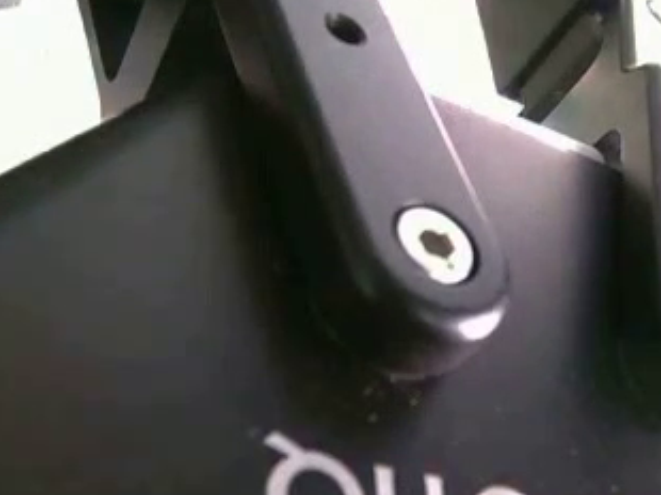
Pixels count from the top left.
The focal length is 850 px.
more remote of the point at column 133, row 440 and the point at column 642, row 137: the point at column 642, row 137
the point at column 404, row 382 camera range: 7.5 centimetres
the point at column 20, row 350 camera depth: 6.3 centimetres
